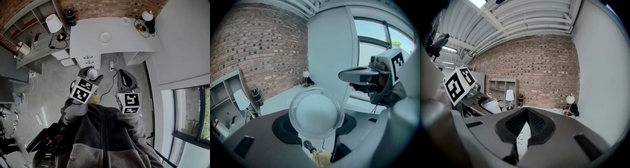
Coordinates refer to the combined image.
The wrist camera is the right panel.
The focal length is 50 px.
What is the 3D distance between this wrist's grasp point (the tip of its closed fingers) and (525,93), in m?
0.977

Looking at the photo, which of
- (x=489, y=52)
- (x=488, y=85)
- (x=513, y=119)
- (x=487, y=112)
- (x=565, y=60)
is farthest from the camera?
(x=489, y=52)

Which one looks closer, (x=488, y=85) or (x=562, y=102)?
(x=562, y=102)

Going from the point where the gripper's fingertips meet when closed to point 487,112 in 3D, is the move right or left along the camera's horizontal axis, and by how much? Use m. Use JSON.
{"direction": "left", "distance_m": 0.101}

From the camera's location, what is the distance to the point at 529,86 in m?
1.040

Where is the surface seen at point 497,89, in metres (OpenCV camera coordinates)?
(-0.714, 0.135, 1.137)

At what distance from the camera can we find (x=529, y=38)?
1009 mm

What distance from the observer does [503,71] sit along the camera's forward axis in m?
1.218

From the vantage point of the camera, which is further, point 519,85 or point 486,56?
point 486,56

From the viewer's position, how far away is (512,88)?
44.22 inches

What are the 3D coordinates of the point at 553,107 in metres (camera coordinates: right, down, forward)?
(0.557, 0.496, 0.908)

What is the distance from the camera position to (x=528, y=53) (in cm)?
102.5

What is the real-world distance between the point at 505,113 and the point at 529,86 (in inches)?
38.04

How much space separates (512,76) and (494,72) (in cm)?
64.9

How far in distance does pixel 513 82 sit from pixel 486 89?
1183 mm

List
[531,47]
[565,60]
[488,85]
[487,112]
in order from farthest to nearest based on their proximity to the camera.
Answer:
[488,85]
[531,47]
[565,60]
[487,112]

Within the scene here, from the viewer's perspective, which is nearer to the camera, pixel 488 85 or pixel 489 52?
pixel 488 85

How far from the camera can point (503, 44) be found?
1.228 m

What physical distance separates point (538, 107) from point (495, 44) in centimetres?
226.6

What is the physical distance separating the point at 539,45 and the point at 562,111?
4.822 feet

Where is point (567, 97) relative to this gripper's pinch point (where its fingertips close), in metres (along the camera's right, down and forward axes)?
(0.623, 0.162, 0.506)

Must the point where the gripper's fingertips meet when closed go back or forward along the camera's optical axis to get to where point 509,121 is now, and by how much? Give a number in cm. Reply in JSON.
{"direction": "back", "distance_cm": 4.7}

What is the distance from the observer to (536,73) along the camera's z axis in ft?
3.253

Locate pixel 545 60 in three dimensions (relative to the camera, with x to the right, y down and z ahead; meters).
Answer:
(0.395, -0.484, 0.934)

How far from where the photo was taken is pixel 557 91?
34.89 inches

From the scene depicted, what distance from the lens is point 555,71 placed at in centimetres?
89.1

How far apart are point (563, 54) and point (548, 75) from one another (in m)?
0.584
